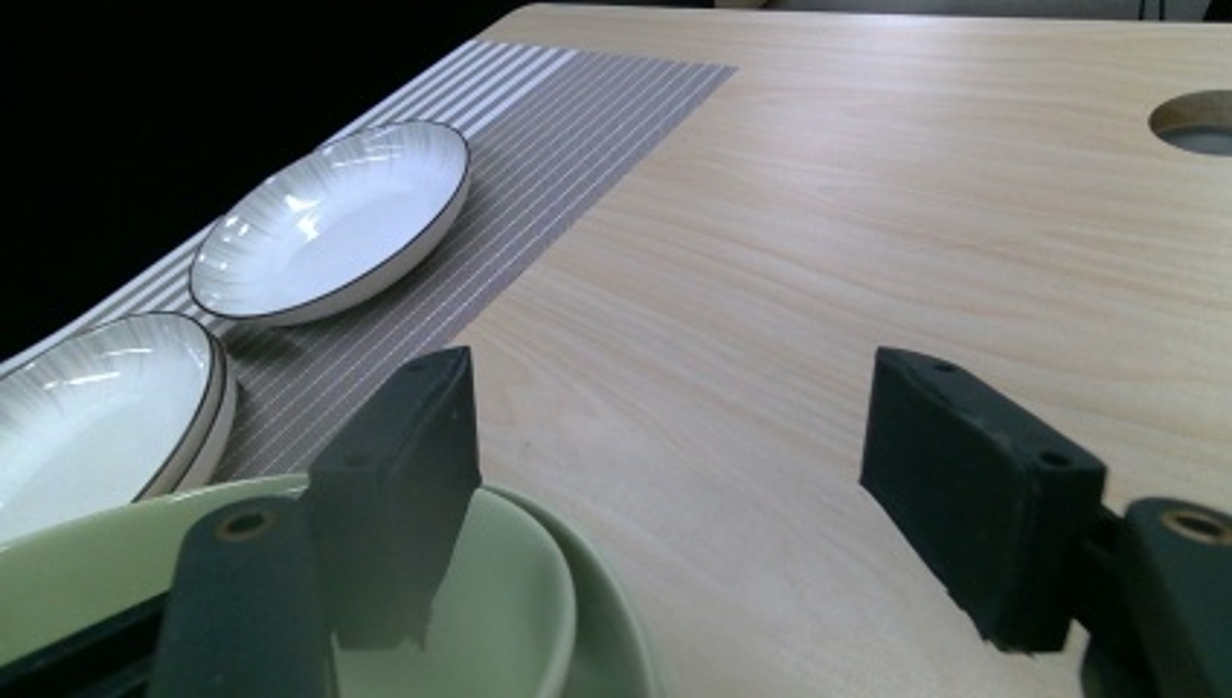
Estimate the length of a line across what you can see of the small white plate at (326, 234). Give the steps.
Actual size ~ 17.5 cm
Edges: (201, 304), (469, 151)
Size in the image = sqrt((469 - 201)**2 + (304 - 151)**2) = 309 px
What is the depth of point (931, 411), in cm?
8.2
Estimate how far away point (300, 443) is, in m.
0.296
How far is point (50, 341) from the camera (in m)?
0.426
